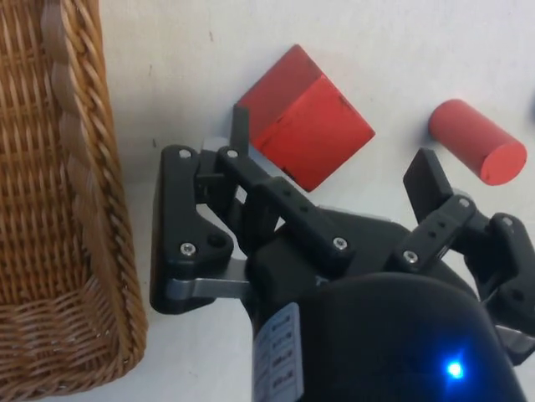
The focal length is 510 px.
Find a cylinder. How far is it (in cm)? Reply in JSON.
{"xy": [495, 155], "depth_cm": 28.3}
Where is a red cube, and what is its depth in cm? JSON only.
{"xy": [305, 127], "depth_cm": 25.7}
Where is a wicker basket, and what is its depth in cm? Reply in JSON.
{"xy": [73, 322], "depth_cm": 31.6}
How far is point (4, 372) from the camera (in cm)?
29.8
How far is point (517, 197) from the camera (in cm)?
39.1
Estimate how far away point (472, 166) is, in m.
0.29
